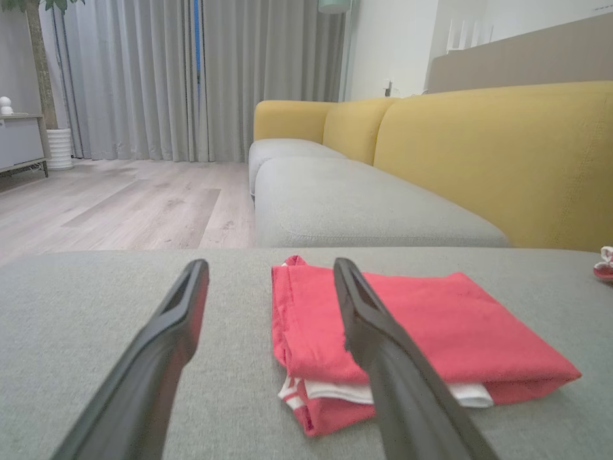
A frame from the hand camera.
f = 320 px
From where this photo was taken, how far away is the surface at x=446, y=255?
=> 0.50 m
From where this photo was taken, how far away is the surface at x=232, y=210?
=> 1.87 m
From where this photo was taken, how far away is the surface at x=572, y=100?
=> 0.72 m
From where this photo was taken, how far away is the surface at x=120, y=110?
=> 3.24 m
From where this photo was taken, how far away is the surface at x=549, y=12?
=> 1.43 m
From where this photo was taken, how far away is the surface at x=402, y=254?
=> 0.49 m
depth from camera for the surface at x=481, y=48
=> 1.44 m
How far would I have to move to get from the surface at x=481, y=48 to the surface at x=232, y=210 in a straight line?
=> 1.41 m
